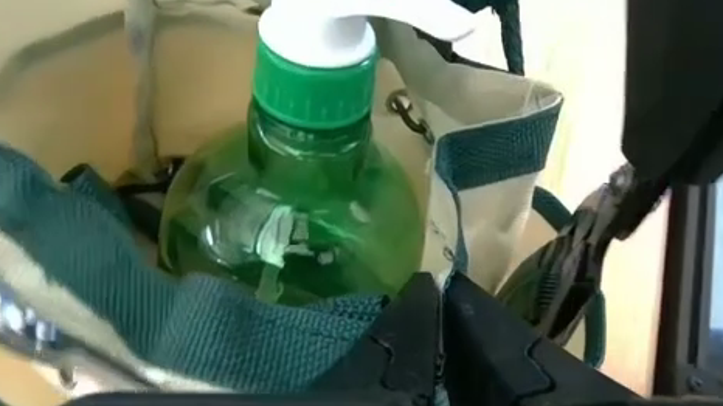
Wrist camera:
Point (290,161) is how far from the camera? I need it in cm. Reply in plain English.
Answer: In this image, the depth of point (290,161) is roughly 12.9 centimeters.
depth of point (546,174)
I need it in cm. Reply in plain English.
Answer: The distance between the lens and point (546,174) is 29.3 centimeters.
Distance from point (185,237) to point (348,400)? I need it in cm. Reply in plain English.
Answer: The segment joining point (348,400) and point (185,237) has a length of 11.6 centimeters.
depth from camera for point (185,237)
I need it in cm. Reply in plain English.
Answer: The camera sees point (185,237) at a depth of 14.1 centimeters.
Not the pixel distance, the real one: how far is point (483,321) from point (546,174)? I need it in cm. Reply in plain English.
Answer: Between point (483,321) and point (546,174), the distance is 23.6 centimeters.
